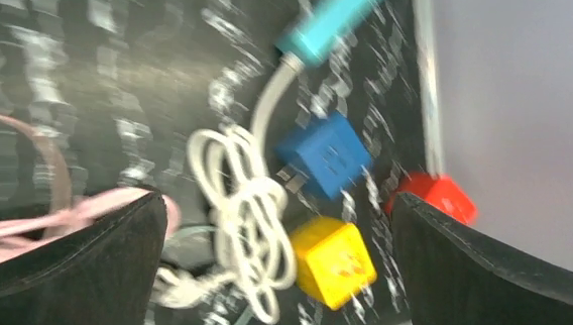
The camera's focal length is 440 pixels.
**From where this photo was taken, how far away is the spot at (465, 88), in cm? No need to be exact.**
The distance between the lens and the spot at (465, 88) is 53 cm.

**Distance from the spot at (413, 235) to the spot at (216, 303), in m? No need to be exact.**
Taking depth into account, the spot at (216, 303) and the spot at (413, 235) are 0.34 m apart.

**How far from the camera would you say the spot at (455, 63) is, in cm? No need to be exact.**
The estimated depth of the spot at (455, 63) from the camera is 54 cm.

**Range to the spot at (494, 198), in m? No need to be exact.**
From the lens, the spot at (494, 198) is about 0.52 m away.

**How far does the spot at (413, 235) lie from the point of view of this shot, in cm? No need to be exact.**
The spot at (413, 235) lies at roughly 13 cm from the camera.

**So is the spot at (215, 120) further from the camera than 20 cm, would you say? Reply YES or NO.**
YES

